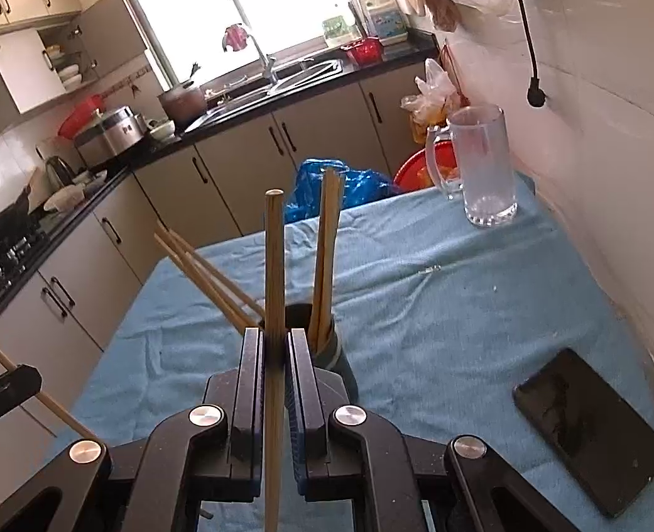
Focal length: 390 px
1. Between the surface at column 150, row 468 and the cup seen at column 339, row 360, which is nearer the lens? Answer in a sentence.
Depth-wise, of the cup seen at column 339, row 360 and the surface at column 150, row 468, the nearer is the surface at column 150, row 468.
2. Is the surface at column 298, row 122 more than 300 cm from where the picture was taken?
No
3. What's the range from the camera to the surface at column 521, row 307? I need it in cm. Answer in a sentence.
The distance between the lens and the surface at column 521, row 307 is 38.7 cm.
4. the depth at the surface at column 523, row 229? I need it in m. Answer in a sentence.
The z-distance from the camera to the surface at column 523, row 229 is 0.478 m.
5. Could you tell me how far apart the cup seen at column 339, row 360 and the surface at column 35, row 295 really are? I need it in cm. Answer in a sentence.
The cup seen at column 339, row 360 and the surface at column 35, row 295 are 112.2 cm apart.
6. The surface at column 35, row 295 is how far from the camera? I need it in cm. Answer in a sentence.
The surface at column 35, row 295 lies at roughly 96.7 cm from the camera.
